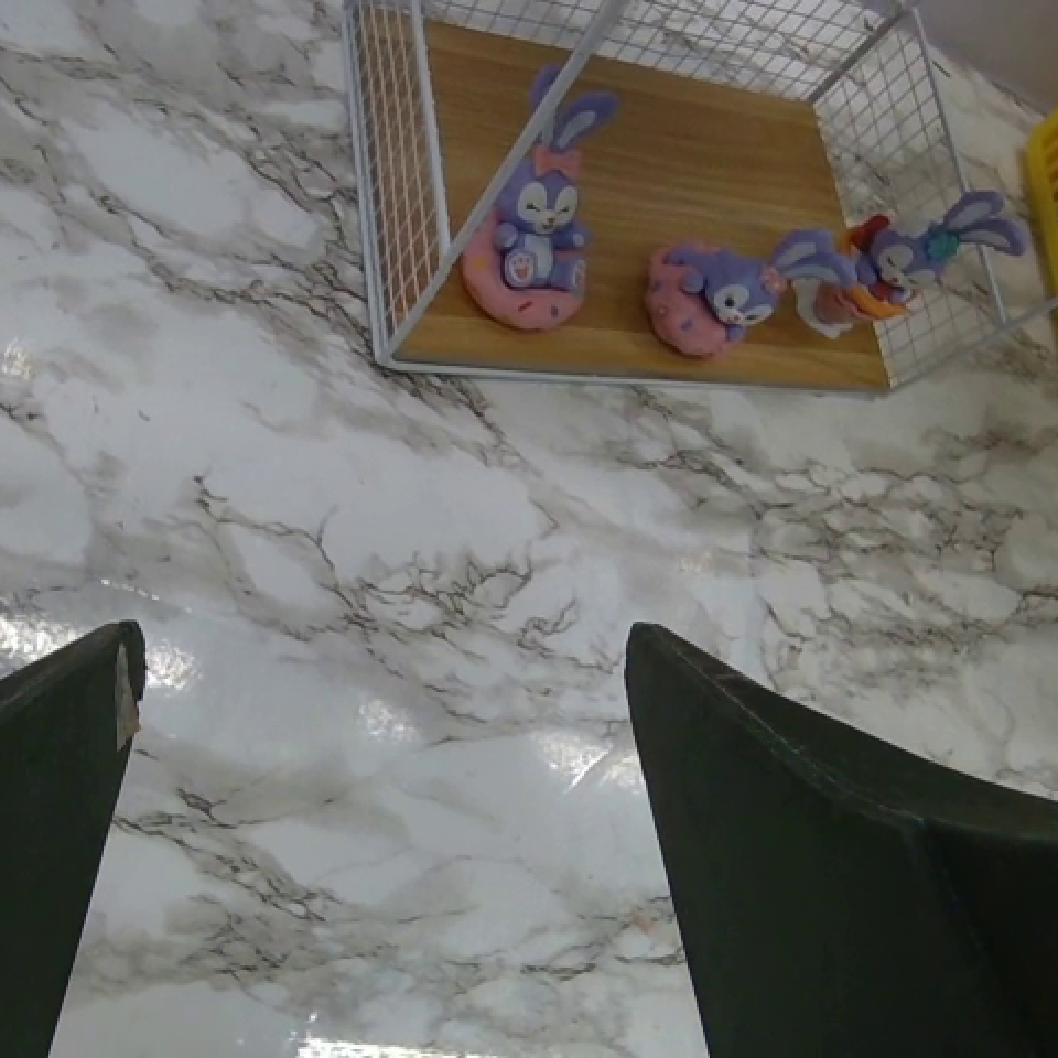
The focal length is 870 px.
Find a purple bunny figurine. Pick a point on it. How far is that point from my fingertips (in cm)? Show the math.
Where the fingertips would meet: at (381, 648), depth ≈ 14.9 cm
Purple bunny figurine: at (536, 208), depth ≈ 36.6 cm
Forward = object depth − fingertip depth = 36.6 − 14.9 = 21.7 cm
Right of the fingertips ≈ 5.7 cm
Down from the fingertips ≈ -15.9 cm
Distance = √(forward² + right² + down²) = √(21.7² + 5.7² + (-15.9)²) = 27.5 cm
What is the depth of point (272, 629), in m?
0.34
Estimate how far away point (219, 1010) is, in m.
0.29
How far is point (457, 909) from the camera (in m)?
0.33
